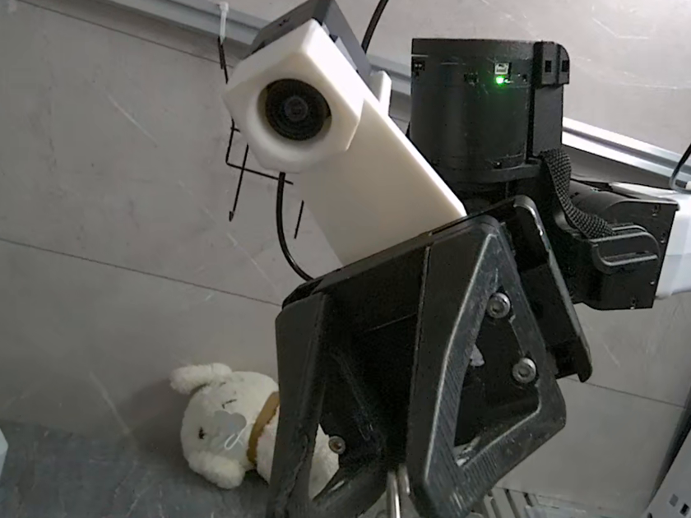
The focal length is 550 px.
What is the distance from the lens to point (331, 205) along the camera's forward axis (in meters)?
0.186

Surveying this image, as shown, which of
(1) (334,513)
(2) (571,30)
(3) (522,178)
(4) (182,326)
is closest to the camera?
(1) (334,513)

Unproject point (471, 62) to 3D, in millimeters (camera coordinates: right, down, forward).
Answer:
(53, -76, 223)

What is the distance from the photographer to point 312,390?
17.1 cm

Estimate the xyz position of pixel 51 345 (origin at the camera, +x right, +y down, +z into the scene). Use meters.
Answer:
(-0.360, 0.100, 0.734)

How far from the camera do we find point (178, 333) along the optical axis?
731 mm

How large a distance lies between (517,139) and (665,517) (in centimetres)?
35.3

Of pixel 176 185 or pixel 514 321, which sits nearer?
pixel 514 321

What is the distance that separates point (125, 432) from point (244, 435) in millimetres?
201

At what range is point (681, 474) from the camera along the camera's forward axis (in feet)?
1.383

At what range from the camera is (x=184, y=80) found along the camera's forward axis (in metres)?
0.657

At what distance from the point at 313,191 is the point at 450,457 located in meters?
0.090

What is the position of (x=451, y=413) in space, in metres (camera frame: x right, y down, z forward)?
(0.027, 0.036, 0.137)

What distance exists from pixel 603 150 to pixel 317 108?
59.0 cm

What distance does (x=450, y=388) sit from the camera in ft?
0.456

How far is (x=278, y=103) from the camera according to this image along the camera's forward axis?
0.159 m

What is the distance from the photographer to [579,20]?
633mm

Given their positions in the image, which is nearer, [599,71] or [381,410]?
[381,410]

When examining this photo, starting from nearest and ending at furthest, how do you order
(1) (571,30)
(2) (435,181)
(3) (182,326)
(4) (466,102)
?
(2) (435,181), (4) (466,102), (1) (571,30), (3) (182,326)

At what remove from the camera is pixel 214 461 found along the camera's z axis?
65.5cm

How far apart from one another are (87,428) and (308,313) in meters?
0.678

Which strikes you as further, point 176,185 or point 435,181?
point 176,185

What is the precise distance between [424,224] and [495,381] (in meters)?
0.054
